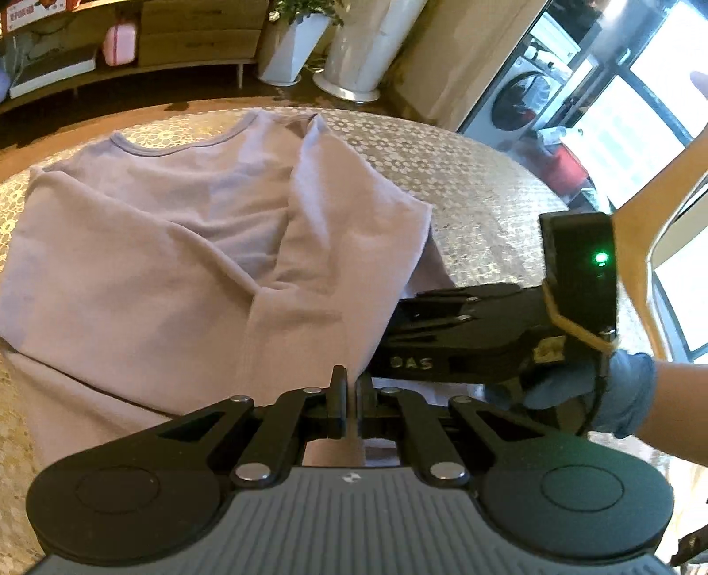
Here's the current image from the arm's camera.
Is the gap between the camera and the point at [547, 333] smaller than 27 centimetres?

yes

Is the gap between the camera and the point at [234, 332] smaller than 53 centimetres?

yes

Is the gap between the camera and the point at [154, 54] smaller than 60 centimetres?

no

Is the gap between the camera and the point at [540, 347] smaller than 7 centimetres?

no

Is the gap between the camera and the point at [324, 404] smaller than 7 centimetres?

no

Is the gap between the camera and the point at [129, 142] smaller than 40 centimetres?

yes

